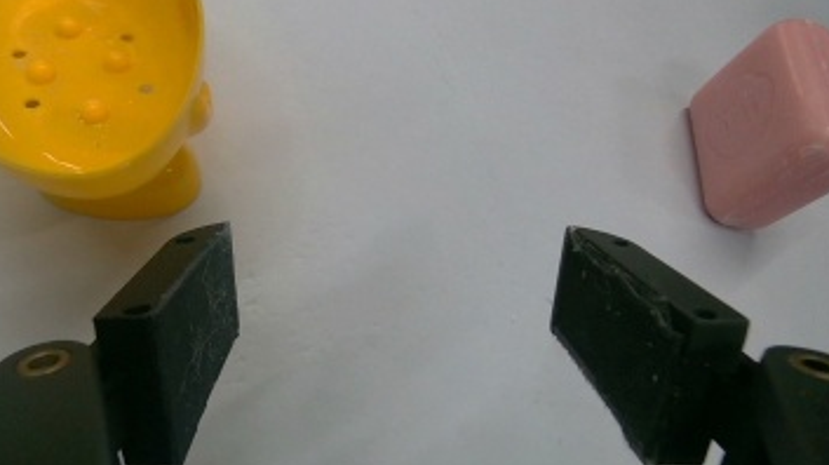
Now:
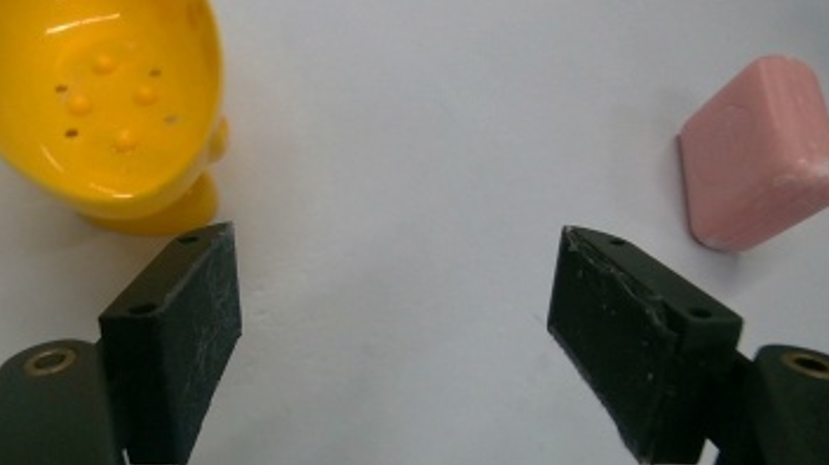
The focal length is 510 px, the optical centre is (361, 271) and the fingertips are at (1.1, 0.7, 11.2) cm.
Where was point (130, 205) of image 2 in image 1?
[100, 181]
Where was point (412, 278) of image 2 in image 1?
[415, 262]
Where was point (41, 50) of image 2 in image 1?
out of view
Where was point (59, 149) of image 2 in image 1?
[18, 121]
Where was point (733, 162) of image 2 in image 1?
[752, 133]
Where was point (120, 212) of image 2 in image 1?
[90, 189]
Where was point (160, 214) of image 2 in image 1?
[135, 193]
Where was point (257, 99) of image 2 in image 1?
[241, 70]
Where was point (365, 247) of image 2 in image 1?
[364, 230]
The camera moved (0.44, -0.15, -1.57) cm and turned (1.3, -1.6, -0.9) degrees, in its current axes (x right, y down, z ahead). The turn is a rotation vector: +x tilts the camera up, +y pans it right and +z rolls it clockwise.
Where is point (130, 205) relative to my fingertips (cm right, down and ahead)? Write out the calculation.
In image 1: (100, 181)
Lens distortion: small
Corrected for the turn = (100, 181) rotated by (-1.3, 1.6, 0.9) degrees = (120, 190)
Parallax in y = 190 - 205 = -15 px
Pixels from centre = 190 - 271 = -81 px
Depth = (focal length · move down - pixels from centre · move ahead) / parallax = (510 · (-0.15) - (-81) · (-1.57)) / (-15) = (-76.5 - 127.17) / (-15) = -203.67 / (-15) = 13.6 cm
Right of the camera = (x - centre x) · depth / focal length = (130 - 361) · 13.6 / 510 = -6.2 cm
Down from the camera = (y - centre y) · depth / focal length = (205 - 271) · 13.6 / 510 = -1.8 cm
Offset = (right, down, depth) - fingertips = (-6.2, -1.8, 13.6) - (1.1, 0.7, 11.2) = (-7.3, -2.5, 2.4) cm
Between the fingers? no
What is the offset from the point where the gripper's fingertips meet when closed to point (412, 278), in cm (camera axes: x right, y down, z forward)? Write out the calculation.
In image 1: (415, 262)
Lens distortion: small
Corrected for the turn = (415, 262) rotated by (-1.3, 1.6, 0.9) degrees = (429, 275)
Parallax in x = 429 - 412 = 17 px
Pixels from centre = 429 - 361 = 68 px
Depth = (focal length · move right - pixels from centre · move ahead) / parallax = (510 · 0.44 - 68 · (-1.57)) / 17 = (224.4 - (-106.76)) / 17 = 331.16 / 17 = 19.5 cm
Right of the camera = (x - centre x) · depth / focal length = (412 - 361) · 19.5 / 510 = 1.9 cm
Down from the camera = (y - centre y) · depth / focal length = (278 - 271) · 19.5 / 510 = 0.3 cm
Offset = (right, down, depth) - fingertips = (1.9, 0.3, 19.5) - (1.1, 0.7, 11.2) = (0.8, -0.4, 8.3) cm
Between the fingers? no
